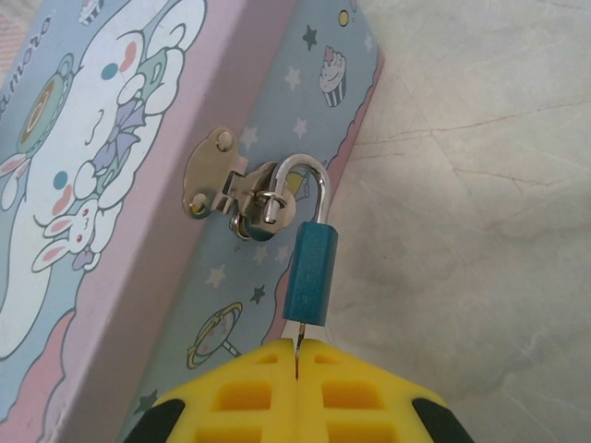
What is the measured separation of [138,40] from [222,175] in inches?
1.86

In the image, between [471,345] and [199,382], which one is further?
[471,345]

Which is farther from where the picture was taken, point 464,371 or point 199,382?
point 464,371

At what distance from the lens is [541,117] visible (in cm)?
11.1

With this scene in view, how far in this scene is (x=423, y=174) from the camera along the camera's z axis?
0.12 meters

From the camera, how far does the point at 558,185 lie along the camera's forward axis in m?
0.10

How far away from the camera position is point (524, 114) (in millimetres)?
114

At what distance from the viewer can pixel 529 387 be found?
94 millimetres

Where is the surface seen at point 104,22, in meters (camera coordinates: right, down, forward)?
(-0.058, -0.062, 0.112)

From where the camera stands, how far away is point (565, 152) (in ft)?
0.35

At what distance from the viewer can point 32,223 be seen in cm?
9.9

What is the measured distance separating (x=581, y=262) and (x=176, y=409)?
105 millimetres

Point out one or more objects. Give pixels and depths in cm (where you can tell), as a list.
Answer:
- marbled table (480, 184): 11.5 cm
- key (301, 332)
- hasp (214, 177): 8.5 cm
- padlock (309, 277): 9.3 cm

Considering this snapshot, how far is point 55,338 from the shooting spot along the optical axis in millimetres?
78

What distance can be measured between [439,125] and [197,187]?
3.57 inches

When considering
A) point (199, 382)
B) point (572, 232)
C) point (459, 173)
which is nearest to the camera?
point (199, 382)

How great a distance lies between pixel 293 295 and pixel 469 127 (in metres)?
0.08

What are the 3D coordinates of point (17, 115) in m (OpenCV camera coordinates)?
(-0.099, -0.039, 0.130)
